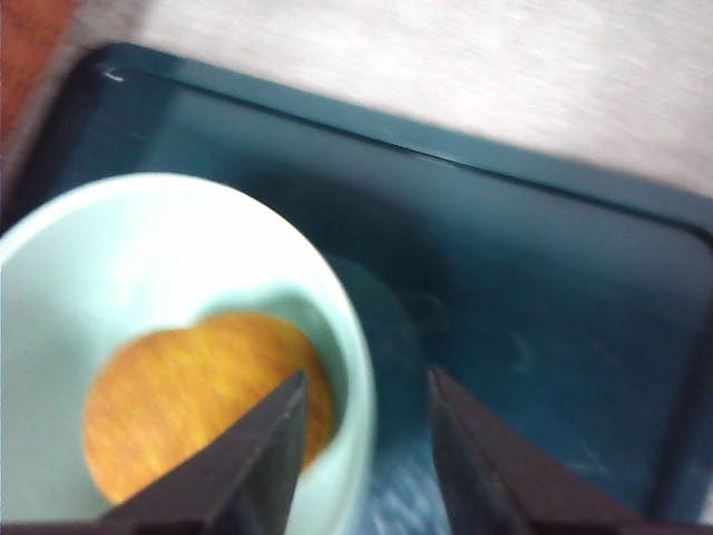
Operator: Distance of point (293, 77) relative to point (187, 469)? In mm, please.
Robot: I get 154 mm.
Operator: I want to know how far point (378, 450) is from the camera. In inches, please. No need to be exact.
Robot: It's roughly 6 in from the lens.
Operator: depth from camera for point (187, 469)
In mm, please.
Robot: Estimated at 79 mm.
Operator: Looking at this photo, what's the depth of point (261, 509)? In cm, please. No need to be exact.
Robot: Roughly 9 cm.
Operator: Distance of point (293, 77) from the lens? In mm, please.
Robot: The camera is 192 mm from point (293, 77).
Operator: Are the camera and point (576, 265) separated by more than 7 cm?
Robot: Yes
